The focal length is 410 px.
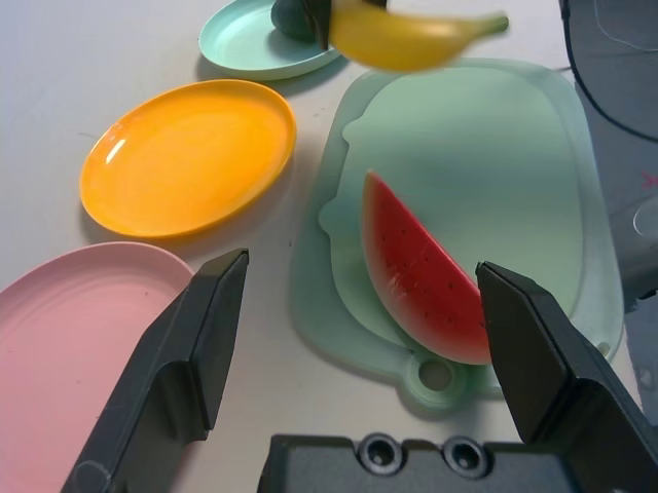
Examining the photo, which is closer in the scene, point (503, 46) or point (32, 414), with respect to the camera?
point (32, 414)

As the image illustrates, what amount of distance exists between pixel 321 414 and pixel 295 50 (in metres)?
0.368

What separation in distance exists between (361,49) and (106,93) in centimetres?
32.5

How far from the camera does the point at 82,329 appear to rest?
0.261 m

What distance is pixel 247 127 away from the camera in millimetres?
362

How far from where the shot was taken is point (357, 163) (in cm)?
31.3

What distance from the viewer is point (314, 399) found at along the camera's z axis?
213 mm

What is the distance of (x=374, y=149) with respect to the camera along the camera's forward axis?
319 mm

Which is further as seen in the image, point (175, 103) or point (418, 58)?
point (175, 103)

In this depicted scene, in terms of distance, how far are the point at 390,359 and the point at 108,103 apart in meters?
0.409

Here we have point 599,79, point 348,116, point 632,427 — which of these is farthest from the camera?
point 599,79

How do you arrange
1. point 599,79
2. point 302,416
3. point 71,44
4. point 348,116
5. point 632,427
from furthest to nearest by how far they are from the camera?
point 599,79, point 71,44, point 348,116, point 302,416, point 632,427

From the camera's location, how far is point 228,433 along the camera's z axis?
0.214m

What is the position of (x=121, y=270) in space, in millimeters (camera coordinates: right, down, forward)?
(-141, 15, 275)

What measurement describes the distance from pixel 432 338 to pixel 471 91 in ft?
0.782

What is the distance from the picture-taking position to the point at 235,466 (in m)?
0.204

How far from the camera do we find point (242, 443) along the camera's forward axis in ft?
0.685

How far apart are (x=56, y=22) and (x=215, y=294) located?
729 mm

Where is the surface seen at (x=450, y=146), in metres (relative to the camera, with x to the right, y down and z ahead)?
(0.091, -0.077, 0.304)

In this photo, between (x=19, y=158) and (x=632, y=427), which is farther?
(x=19, y=158)

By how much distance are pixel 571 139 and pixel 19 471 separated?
1.298 feet

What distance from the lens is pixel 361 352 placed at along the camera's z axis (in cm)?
21.9

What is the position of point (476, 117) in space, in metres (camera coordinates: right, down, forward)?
(0.115, -0.103, 0.317)
